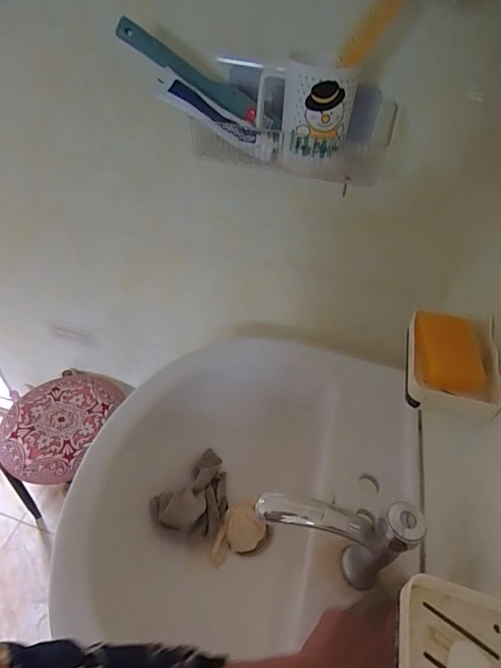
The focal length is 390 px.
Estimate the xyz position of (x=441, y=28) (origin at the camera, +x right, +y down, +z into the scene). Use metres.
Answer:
(0.209, -0.333, 0.428)

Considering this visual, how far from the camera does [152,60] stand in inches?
22.12

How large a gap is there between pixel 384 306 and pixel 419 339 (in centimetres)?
24.6

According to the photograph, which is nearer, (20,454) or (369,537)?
(369,537)

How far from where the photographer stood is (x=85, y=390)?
1.02 meters

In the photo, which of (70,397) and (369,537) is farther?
(70,397)

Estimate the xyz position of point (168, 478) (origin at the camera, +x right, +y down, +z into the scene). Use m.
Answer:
(-0.131, 0.228, 0.623)

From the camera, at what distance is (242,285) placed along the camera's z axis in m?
0.74

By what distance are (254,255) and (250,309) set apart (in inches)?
4.68

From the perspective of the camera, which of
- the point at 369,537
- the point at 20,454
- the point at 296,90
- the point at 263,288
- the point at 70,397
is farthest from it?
the point at 70,397

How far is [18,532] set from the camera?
1.18 metres

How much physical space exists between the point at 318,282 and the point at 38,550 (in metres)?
1.16

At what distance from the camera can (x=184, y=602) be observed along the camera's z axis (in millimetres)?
539

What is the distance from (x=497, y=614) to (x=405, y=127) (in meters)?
0.53

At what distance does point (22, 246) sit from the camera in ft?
3.13

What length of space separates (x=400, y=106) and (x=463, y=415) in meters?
0.38

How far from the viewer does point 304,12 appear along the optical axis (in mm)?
814

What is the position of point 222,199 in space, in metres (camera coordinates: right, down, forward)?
(-0.043, -0.205, 0.599)

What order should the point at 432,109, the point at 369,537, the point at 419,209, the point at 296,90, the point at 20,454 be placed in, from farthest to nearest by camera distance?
the point at 20,454 > the point at 419,209 > the point at 432,109 > the point at 296,90 > the point at 369,537

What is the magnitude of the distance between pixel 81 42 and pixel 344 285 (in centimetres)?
55.4

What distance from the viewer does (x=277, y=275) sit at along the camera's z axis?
70.3 cm

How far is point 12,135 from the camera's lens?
2.701ft

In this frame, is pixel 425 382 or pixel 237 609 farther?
pixel 237 609
